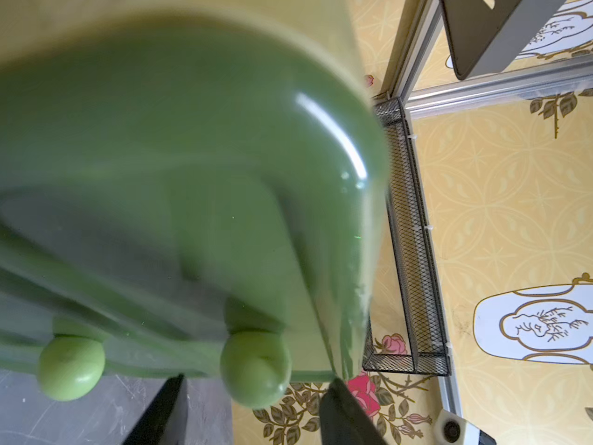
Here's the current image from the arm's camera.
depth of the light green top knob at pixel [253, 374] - 4 inches.
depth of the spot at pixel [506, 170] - 27 inches.
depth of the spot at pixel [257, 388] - 4 inches.
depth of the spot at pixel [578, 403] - 24 inches.
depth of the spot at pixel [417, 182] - 25 inches.
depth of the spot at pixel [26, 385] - 8 inches.
